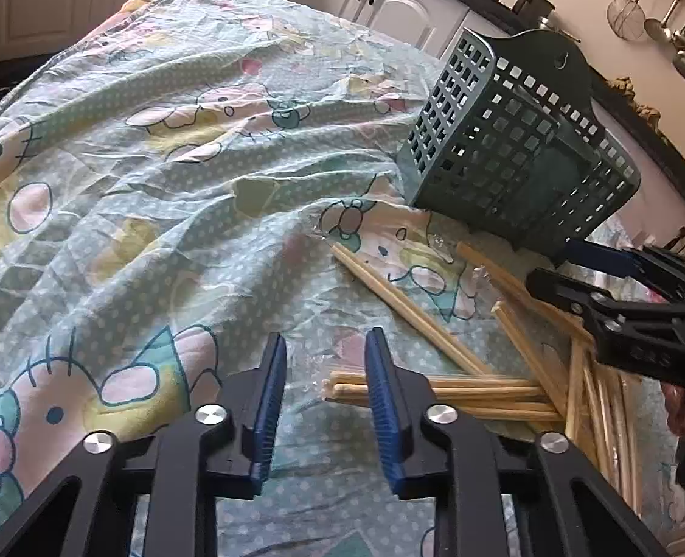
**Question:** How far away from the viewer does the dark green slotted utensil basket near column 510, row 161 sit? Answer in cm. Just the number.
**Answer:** 22.4

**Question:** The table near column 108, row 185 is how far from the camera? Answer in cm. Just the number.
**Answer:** 15.9

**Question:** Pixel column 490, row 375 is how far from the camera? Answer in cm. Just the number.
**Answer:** 19.1

